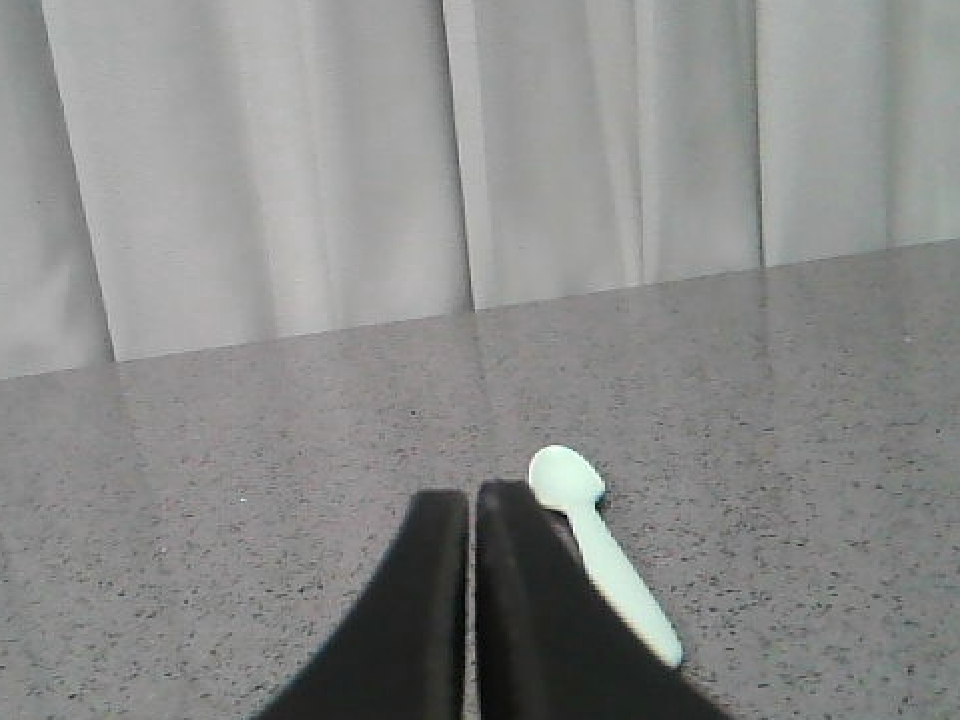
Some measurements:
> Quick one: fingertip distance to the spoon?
Roughly 316 millimetres.
